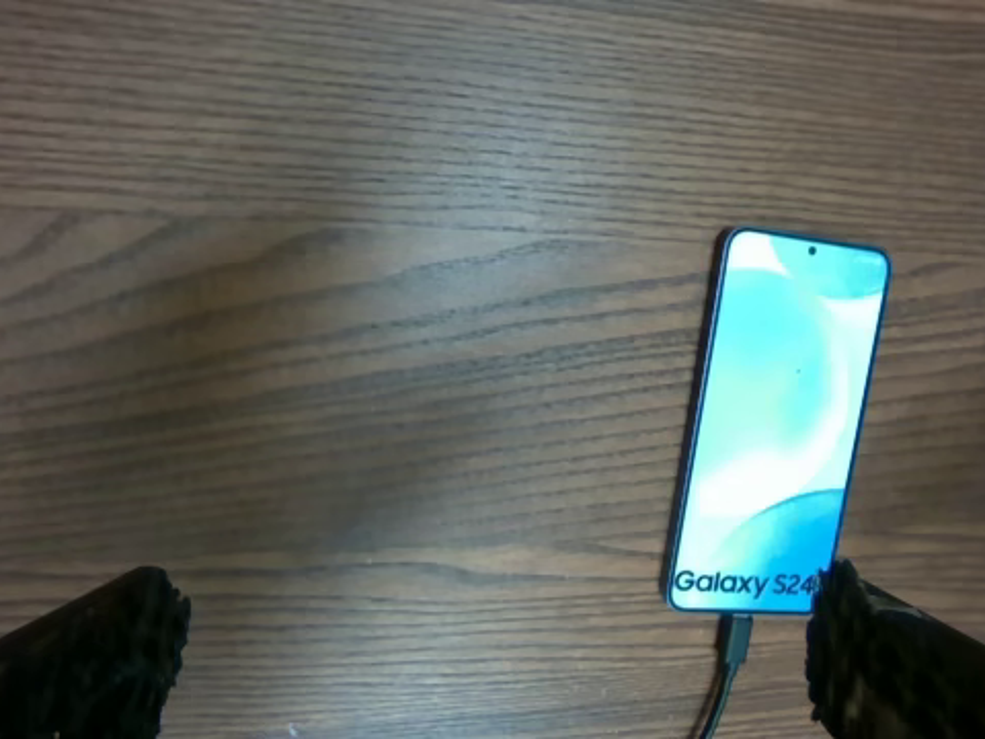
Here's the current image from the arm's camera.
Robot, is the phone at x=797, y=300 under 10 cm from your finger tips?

No.

